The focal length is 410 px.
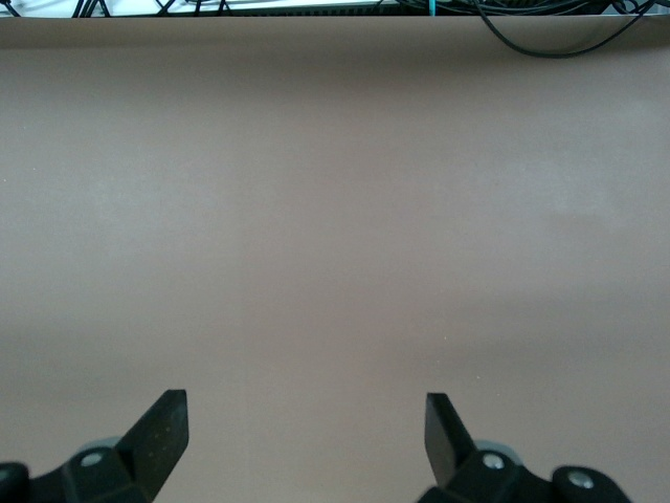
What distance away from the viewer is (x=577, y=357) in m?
0.604

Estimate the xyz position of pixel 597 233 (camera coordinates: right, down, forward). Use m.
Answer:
(0.386, -0.030, 0.598)

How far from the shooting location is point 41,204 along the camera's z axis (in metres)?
0.577

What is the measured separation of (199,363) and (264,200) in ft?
0.839

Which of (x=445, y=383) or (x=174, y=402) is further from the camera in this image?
(x=445, y=383)

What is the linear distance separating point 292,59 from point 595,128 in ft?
1.491

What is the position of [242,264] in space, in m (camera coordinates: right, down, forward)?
(-0.138, 0.017, 0.588)

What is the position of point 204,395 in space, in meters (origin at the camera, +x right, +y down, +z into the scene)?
(-0.196, 0.209, 0.593)

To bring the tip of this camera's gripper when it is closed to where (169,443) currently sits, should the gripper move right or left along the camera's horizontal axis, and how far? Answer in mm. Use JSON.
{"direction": "left", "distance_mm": 45}

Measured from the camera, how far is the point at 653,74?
591 millimetres

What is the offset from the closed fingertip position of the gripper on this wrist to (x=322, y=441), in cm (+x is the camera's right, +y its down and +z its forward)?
(-1.1, 22.0, 43.5)

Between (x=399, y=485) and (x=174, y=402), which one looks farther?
(x=399, y=485)

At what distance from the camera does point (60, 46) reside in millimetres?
568

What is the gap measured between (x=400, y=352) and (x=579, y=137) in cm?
41.2

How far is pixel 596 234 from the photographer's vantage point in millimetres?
598

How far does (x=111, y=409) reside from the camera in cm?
58.9

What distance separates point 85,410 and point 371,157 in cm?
55.8

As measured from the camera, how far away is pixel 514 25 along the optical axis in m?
0.583

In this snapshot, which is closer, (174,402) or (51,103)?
(174,402)

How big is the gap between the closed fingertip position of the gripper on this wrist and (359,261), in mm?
433

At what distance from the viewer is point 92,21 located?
56.7cm

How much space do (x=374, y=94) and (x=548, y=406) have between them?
0.529 metres

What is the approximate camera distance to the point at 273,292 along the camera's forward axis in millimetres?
591

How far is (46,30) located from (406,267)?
611 mm

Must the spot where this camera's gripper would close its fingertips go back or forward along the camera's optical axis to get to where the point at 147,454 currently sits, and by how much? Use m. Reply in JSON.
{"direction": "back", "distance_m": 0.046}
